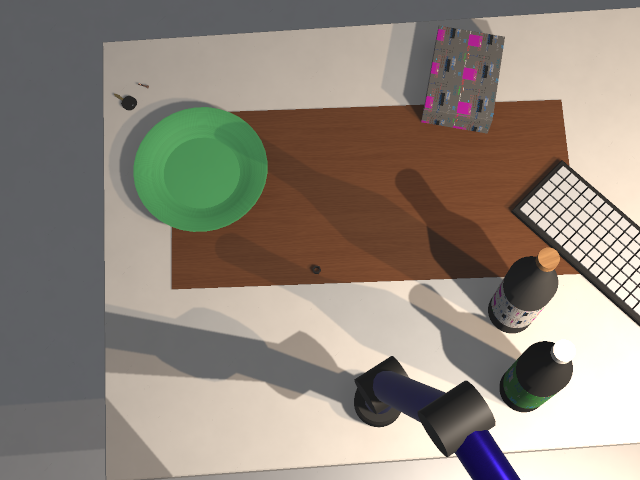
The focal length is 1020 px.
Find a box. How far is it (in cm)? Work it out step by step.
Pixel: (463, 79)
Endpoints: (455, 127), (471, 31)
Size in pixels = sqrt((471 - 455)**2 + (127 - 31)**2) = 97 px
Actual size ~ 17.2 cm
Depth = focal length * actual size / size in pixels = 1020 * 17.2 / 97 = 180.9 cm
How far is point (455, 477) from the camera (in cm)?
228.9
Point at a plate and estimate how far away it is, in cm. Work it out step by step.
Pixel: (200, 169)
Endpoints: (134, 169), (266, 169)
Size in pixels = 266 - 134 = 132 px
Actual size ~ 22.6 cm
Depth = focal length * actual size / size in pixels = 1020 * 22.6 / 132 = 174.6 cm
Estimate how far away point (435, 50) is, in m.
1.780
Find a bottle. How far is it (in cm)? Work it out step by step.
Pixel: (524, 291)
Endpoints: (507, 273), (545, 305)
Size in pixels = sqrt((545 - 507)**2 + (305 - 273)**2) = 50 px
Actual size ~ 7.1 cm
Depth = focal length * actual size / size in pixels = 1020 * 7.1 / 50 = 144.8 cm
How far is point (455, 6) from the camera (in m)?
2.660
